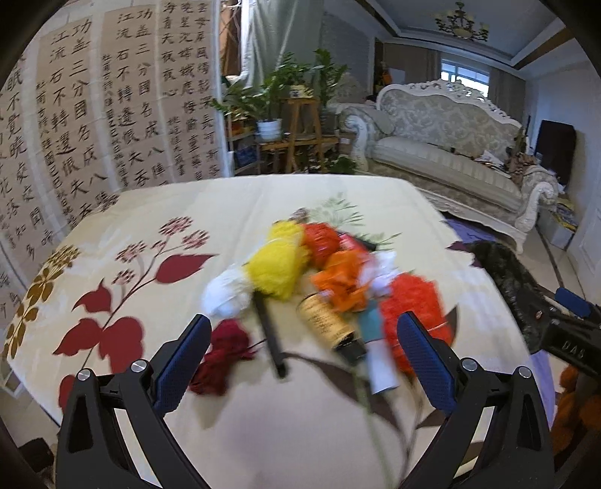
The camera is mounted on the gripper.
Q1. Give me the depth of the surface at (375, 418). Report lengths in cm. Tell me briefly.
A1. The surface at (375, 418) is at a depth of 13.3 cm.

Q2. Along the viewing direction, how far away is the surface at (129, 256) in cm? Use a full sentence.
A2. From the lens, the surface at (129, 256) is about 26.8 cm away.

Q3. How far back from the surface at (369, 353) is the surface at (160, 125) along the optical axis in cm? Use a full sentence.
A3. The depth gap between the surface at (369, 353) and the farther surface at (160, 125) is 60.5 cm.

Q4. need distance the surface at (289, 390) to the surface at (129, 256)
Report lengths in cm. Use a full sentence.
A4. From the surface at (289, 390) to the surface at (129, 256) it is 28.7 cm.

